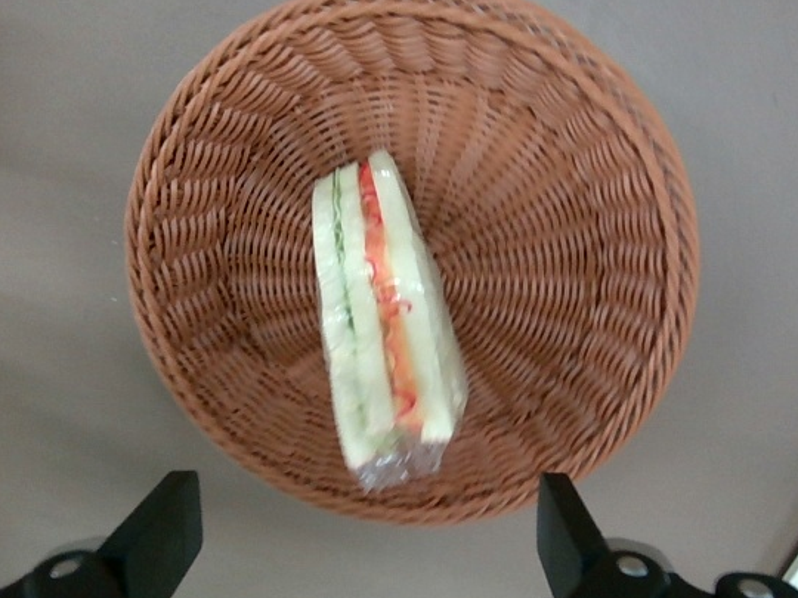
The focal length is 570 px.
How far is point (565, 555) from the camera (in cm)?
11.9
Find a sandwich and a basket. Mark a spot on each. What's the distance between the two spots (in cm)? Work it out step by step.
Sandwich: pixel (383, 325), depth: about 25.4 cm
Basket: pixel (605, 114), depth: about 25.7 cm
Difference in the image plane: about 13.7 cm
Depth difference = 25.7 - 25.4 = 0.3 cm
Distance = sqrt(difference in the image plane^2 + depth difference^2) = sqrt(13.7^2 + 0.3^2) = 13.7 cm
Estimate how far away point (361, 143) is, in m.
0.30
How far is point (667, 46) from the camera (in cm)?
29.5
